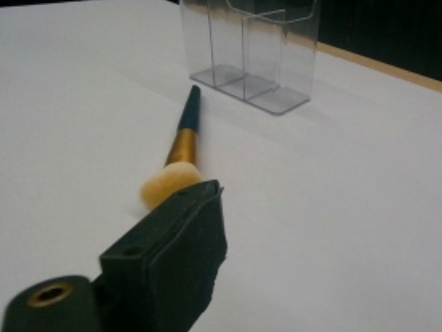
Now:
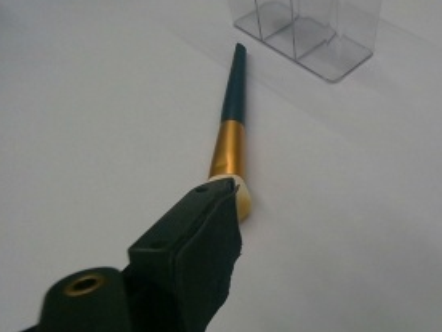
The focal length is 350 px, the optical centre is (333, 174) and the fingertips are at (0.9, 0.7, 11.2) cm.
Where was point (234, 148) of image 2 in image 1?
[189, 147]
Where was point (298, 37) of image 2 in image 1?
[248, 86]
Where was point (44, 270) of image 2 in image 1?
out of view
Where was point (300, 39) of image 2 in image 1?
[249, 87]
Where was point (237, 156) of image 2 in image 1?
[192, 153]
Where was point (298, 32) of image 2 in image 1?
[248, 84]
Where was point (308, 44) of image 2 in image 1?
[256, 90]
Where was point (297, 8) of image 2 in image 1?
[247, 70]
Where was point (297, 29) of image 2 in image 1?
[246, 82]
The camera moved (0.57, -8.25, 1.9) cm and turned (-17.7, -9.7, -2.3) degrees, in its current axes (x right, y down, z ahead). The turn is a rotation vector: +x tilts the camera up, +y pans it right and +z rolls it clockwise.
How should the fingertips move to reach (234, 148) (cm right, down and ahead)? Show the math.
Match in image 1: (189, 147)
Lens distortion: small
With the camera's turn undone = (189, 147) rotated by (17.7, 9.7, 2.3) degrees = (250, 31)
Parallax in y = 31 - 148 = -117 px
Pixels from centre = 31 - 174 = -143 px
Depth = (focal length * move down - pixels from centre * move ahead) / parallax = (350 * (-8.25) - (-143) * 1.9) / (-117) = (-2887.5 - (-271.7)) / (-117) = -2615.8 / (-117) = 22.4 cm
Right of the camera = (x - centre x) * depth / focal length = (234 - 333) * 22.4 / 350 = -6.3 cm
Down from the camera = (y - centre y) * depth / focal length = (148 - 174) * 22.4 / 350 = -1.7 cm
From the fingertips = (right, down, depth) - fingertips = (-6.3, -1.7, 22.4) - (0.9, 0.7, 11.2) = (-7.2, -2.4, 11.2) cm
If I closed now, would that point be between the fingertips? no
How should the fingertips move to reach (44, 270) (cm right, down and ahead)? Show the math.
Match in image 1: out of view, so can't triangulate
Depth by eye ≈ 18.9 cm
Right of the camera ≈ -15.9 cm
Down from the camera ≈ 5.2 cm
From the fingertips = (right, down, depth) - fingertips = (-15.9, 5.2, 18.9) - (0.9, 0.7, 11.2) = (-16.8, 4.5, 7.7) cm
If I closed now, would that point be between the fingertips? no
